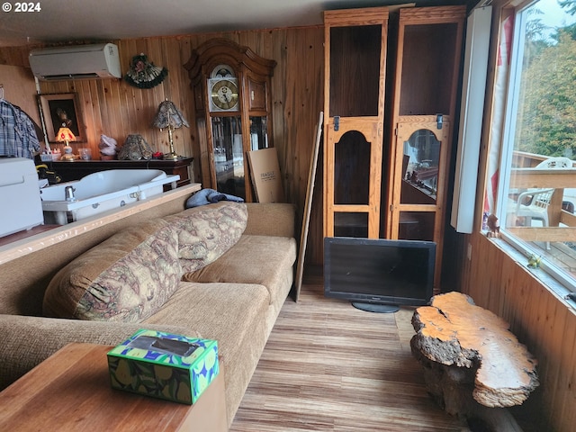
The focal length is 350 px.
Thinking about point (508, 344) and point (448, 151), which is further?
point (448, 151)

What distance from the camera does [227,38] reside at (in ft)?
10.2

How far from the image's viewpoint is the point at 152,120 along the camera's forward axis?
341 centimetres

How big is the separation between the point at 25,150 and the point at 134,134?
34.6 inches

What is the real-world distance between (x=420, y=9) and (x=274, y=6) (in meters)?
1.00

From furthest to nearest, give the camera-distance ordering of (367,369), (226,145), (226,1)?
(226,145), (226,1), (367,369)

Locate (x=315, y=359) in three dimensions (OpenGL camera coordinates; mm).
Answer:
(156, -816, -2010)

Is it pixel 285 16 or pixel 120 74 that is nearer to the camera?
pixel 285 16

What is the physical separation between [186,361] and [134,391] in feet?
0.53

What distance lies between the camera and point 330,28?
2.64 metres

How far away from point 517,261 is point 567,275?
28cm

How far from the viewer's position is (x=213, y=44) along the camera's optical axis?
2910 mm

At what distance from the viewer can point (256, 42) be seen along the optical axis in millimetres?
3121

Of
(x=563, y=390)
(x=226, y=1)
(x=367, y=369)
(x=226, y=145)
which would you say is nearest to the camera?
(x=563, y=390)

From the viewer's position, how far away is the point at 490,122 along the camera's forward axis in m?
2.12

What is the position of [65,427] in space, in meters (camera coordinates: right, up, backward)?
(-0.45, -0.43, -0.71)

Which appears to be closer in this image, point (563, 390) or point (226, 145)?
point (563, 390)

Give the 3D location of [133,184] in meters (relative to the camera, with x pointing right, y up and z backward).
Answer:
(-1.32, 0.27, -3.02)

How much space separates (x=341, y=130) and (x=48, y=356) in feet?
7.12

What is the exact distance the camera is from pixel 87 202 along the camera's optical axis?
1.81 meters

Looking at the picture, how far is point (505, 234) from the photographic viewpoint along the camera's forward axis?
6.74 ft

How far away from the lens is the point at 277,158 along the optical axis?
3.32 metres

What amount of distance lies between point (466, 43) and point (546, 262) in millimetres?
1424
